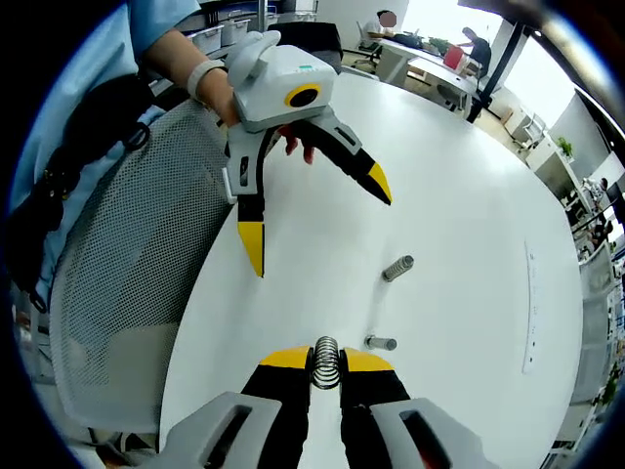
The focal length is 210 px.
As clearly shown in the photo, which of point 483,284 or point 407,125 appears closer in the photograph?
point 483,284

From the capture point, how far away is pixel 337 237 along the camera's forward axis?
0.265 metres

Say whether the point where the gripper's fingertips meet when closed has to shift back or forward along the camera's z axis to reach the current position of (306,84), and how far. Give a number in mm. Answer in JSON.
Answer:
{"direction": "back", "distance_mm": 19}

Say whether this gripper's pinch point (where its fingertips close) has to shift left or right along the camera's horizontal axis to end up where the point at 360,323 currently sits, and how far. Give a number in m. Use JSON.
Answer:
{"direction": "right", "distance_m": 0.042}

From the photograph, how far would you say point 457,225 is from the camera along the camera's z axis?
0.296 meters

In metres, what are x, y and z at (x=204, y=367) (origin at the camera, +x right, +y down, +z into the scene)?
(-0.137, 0.142, 0.186)

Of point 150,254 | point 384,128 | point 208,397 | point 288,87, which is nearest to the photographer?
point 288,87

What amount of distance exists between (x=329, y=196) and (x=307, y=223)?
0.054 m

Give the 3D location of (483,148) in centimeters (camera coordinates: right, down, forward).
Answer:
(49.9, -30.4, 43.2)

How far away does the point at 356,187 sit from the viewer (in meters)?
0.301

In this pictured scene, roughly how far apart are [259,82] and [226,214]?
229 mm

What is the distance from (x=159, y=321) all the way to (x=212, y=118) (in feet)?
0.955

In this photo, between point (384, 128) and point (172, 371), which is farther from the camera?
point (384, 128)

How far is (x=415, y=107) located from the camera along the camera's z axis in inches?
17.73

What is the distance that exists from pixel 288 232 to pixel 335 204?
0.077m

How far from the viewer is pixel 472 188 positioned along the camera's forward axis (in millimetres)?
341

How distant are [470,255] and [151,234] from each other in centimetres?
46.6

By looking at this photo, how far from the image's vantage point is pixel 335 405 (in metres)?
0.186

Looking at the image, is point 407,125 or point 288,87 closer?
point 288,87

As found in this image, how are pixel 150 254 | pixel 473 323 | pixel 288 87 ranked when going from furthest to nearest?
pixel 473 323 → pixel 150 254 → pixel 288 87

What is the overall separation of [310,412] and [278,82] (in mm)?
302

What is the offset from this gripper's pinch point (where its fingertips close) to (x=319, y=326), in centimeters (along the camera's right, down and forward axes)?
(-0.5, 2.8, 9.6)

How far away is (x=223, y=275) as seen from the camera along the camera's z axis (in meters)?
0.232

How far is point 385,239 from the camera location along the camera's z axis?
0.271 metres

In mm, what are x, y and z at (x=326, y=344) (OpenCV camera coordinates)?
(4, 59, 116)

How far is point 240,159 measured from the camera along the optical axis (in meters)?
0.155

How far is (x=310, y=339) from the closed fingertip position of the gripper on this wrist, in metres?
0.099
